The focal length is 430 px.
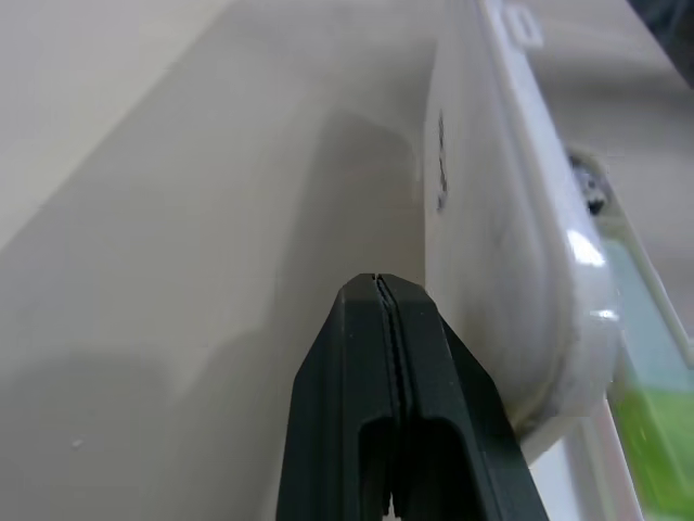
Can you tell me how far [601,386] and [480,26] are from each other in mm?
96

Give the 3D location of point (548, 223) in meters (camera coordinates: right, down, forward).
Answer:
(0.034, -0.007, 0.070)

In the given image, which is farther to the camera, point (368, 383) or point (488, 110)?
point (488, 110)

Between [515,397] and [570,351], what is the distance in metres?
0.01

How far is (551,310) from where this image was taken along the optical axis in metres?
0.06

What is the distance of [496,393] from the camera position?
67 millimetres

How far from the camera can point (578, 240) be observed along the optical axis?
0.07m

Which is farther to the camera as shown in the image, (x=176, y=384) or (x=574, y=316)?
(x=176, y=384)

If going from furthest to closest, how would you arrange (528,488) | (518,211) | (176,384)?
(176,384)
(518,211)
(528,488)

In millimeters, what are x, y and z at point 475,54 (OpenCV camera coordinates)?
(35, -58, 116)

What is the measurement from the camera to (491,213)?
8.9 cm

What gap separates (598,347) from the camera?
0.202ft

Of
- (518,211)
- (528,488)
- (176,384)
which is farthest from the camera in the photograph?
(176,384)

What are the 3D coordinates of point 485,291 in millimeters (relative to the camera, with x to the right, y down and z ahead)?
(28, 6, 87)

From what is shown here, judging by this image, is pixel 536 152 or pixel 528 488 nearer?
pixel 528 488

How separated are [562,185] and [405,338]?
40 mm

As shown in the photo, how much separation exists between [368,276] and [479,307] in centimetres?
2.5

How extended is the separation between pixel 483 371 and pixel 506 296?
0.01 m

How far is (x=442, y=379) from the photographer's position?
6.3 cm

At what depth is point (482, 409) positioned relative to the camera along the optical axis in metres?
0.06

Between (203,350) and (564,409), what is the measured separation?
0.10 meters

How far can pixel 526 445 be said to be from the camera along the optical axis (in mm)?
71

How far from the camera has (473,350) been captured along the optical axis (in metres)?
0.09
